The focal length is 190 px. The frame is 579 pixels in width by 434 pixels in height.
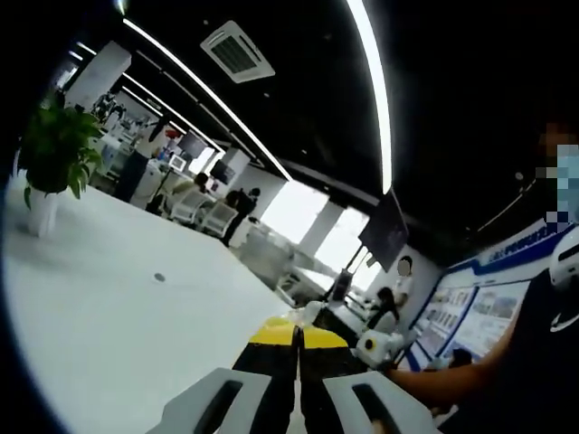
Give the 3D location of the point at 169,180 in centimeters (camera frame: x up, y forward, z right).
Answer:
(103.5, 288.1, -242.7)

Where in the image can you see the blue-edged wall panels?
(470, 312)

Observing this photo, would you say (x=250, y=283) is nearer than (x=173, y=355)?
No

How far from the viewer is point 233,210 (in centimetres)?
306.5

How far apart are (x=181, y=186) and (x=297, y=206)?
154.20 inches

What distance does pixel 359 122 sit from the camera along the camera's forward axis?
242.4 cm

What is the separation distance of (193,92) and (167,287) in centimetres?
519.7

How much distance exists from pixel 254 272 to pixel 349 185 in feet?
11.771

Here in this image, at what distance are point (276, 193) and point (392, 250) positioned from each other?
5.360 m

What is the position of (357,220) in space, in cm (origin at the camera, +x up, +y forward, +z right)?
(43.2, 518.0, 162.9)

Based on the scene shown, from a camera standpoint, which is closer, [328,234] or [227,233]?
[227,233]

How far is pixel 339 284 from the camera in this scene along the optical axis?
3.701 ft

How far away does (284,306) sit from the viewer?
3.196 ft

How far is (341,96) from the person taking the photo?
209.2 cm

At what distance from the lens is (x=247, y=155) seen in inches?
243.28

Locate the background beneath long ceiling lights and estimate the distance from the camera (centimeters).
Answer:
[384, 231], 107.4 centimeters

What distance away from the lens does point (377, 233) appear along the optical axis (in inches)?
40.48

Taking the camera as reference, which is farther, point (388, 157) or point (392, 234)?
point (388, 157)

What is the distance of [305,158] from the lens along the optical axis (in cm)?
452.3
